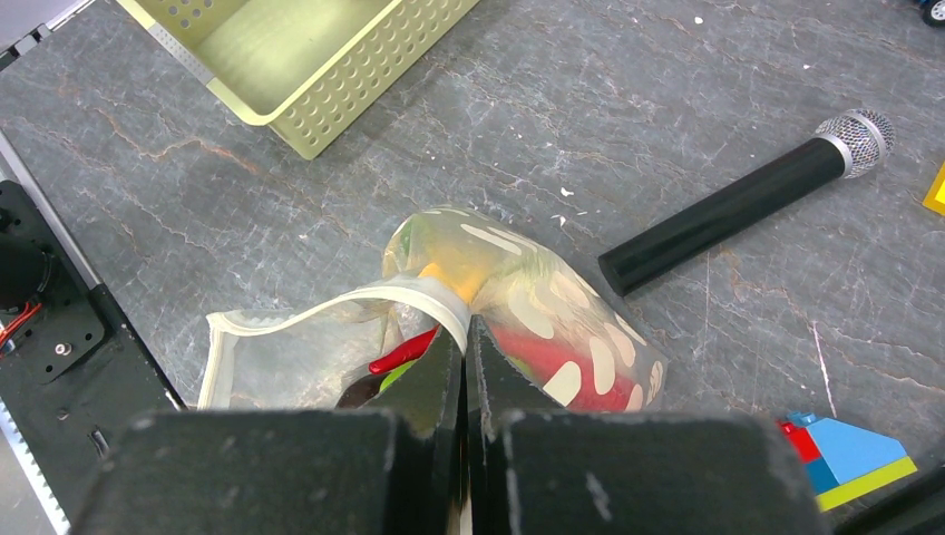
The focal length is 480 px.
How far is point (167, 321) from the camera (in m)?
0.409
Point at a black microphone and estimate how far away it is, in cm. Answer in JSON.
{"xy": [855, 138], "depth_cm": 33.9}
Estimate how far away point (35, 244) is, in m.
0.422
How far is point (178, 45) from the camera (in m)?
0.372
